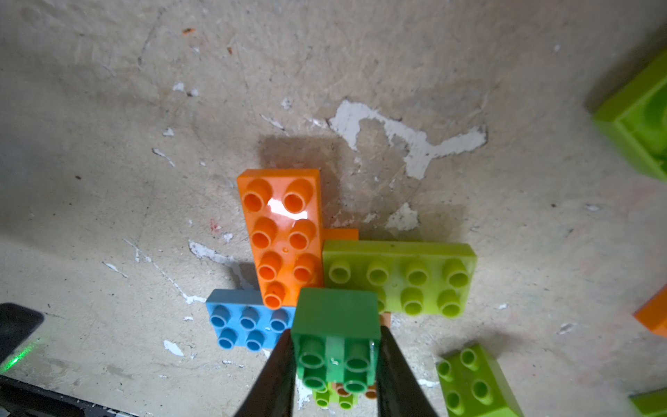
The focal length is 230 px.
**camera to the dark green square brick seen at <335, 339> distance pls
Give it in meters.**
The z-distance from the camera to the dark green square brick seen at <335, 339> is 0.083 m.

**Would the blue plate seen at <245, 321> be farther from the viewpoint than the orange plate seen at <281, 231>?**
Yep

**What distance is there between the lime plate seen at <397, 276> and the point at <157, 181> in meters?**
In the real scene, the lime plate seen at <397, 276> and the point at <157, 181> are separated by 0.124 m, point to point.

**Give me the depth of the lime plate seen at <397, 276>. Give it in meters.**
The camera sees the lime plate seen at <397, 276> at a depth of 0.100 m.

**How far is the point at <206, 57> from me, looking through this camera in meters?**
From the lens, the point at <206, 57> is about 0.092 m away.

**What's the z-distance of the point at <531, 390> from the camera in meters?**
Relative to the camera, the point at <531, 390> sits at a depth of 0.153 m.

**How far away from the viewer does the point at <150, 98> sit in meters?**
The photo places the point at <150, 98> at a depth of 0.101 m.

